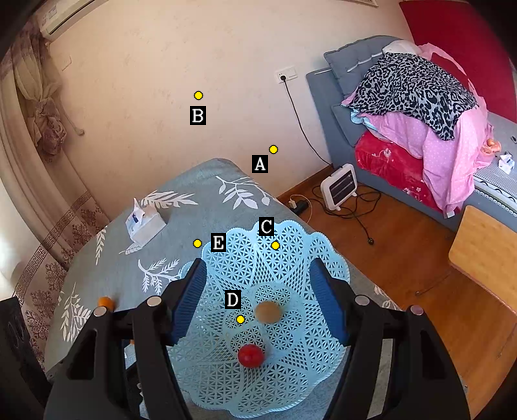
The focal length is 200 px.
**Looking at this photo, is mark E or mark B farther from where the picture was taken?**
Mark B

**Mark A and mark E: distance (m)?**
~1.162 m

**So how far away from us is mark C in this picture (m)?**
~0.243 m

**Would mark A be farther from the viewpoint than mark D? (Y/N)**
Y

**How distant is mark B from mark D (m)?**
~1.220 m

